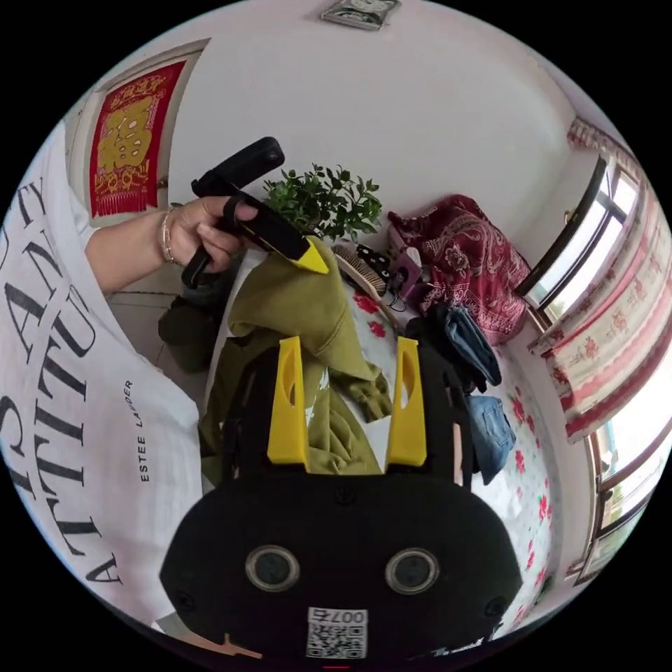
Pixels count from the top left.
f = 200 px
The spot at pixel (416, 228) closer than 80 cm to the lens? no
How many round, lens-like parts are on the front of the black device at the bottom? Two
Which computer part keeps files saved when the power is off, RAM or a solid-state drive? A solid-state drive
whether the spot at pixel (512, 314) is farther from the viewer than the spot at pixel (458, 235) yes
The leafy potted plant located at (326, 203) is how far from the camera? A rough figure will do. Reply in plain English. About 67 cm from the camera.
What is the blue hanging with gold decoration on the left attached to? The hanging is red, not blue.
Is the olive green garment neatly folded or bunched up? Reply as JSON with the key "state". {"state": "bunched up"}
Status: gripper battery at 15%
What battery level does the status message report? 15%
